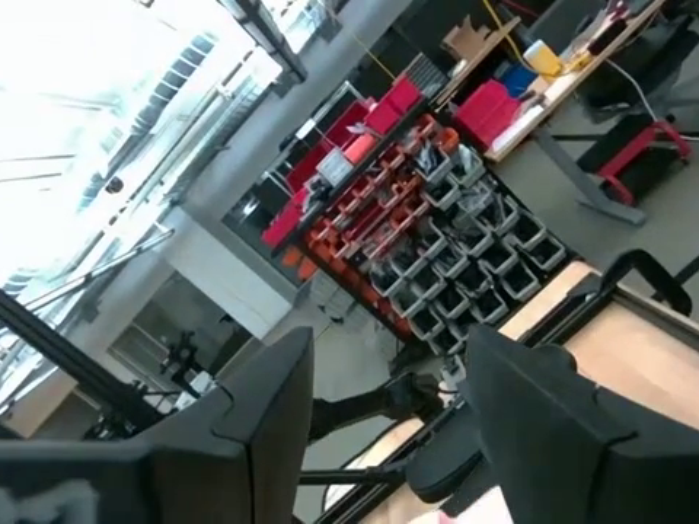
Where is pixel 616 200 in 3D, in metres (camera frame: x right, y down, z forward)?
(1.419, -0.329, 2.521)

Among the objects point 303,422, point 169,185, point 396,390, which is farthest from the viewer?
point 169,185

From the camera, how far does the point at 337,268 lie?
9.384ft

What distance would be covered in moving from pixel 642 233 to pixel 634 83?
0.783 meters

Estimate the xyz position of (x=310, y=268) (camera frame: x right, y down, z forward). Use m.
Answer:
(-0.245, 0.042, 2.979)

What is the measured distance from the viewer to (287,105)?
495.6 cm

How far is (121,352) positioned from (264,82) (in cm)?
320.3

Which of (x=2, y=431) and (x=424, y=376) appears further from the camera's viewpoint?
(x=2, y=431)

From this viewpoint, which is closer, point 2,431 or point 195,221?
point 2,431

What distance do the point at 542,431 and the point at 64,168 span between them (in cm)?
484.9

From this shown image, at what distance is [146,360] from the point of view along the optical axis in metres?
4.972

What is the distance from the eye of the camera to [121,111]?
4.004 m

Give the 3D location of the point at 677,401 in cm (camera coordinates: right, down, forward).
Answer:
(40.6, 17.2, 58.3)

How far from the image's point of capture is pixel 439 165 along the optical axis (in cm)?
228.0

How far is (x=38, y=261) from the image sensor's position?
171.30 inches

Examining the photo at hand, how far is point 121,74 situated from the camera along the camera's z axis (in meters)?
3.898

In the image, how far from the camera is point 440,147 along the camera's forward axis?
227.7 cm

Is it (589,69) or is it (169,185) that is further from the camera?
(169,185)

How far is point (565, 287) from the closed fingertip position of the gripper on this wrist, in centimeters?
90.7

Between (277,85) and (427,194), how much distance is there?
10.506 ft

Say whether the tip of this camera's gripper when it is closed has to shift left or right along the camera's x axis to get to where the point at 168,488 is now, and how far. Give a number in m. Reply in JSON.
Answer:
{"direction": "left", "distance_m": 0.024}

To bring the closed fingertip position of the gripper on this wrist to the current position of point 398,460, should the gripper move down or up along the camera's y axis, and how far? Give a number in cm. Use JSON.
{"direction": "down", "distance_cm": 36.8}

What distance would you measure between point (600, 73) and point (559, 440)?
2.905 meters

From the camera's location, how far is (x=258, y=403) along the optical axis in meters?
0.068

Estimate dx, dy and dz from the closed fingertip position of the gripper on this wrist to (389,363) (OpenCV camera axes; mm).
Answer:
(259, 664, 3078)

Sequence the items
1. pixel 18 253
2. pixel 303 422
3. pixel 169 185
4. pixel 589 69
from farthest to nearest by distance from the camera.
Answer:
pixel 169 185
pixel 18 253
pixel 589 69
pixel 303 422

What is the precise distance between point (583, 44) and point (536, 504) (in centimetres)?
273.5
